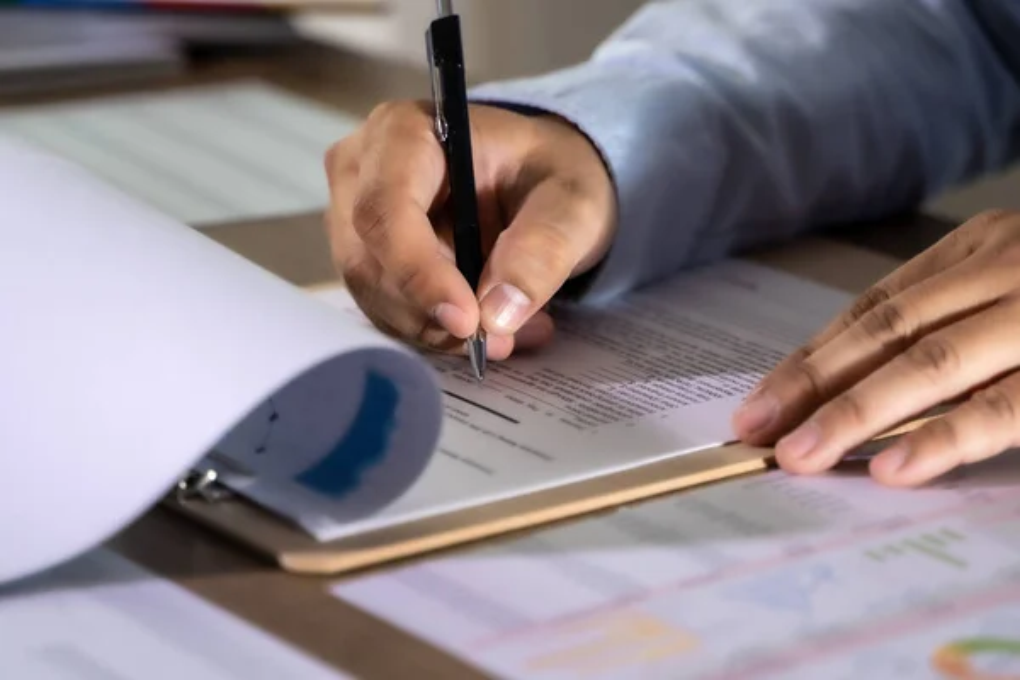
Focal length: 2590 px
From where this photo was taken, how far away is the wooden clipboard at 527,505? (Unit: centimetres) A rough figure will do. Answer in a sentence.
Relative to the camera, the wooden clipboard at 527,505 sits at a depth of 78 centimetres.
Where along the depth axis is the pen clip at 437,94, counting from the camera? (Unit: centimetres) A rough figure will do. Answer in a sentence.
Along the camera's viewing axis, the pen clip at 437,94 is 91 centimetres out.
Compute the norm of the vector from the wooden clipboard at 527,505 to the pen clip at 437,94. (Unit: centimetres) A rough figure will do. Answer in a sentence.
The pen clip at 437,94 lies at a distance from the wooden clipboard at 527,505 of about 19 centimetres.
